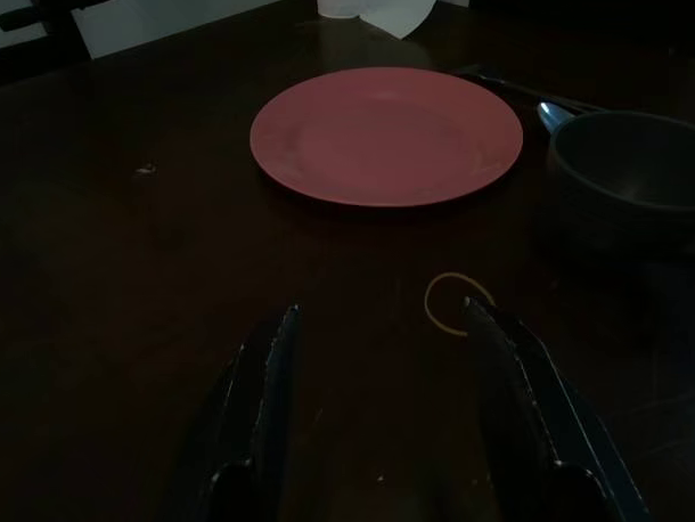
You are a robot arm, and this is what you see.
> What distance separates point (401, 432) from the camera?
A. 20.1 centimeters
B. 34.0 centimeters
A.
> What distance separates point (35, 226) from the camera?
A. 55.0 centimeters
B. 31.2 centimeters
B.
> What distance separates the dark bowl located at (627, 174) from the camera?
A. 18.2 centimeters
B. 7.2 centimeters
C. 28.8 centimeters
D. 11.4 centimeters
C.
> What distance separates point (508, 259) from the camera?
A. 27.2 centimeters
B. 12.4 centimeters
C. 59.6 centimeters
A.
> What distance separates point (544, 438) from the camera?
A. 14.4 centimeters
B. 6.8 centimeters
B.
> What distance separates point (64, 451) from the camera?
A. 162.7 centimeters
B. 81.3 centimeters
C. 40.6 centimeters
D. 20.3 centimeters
D.
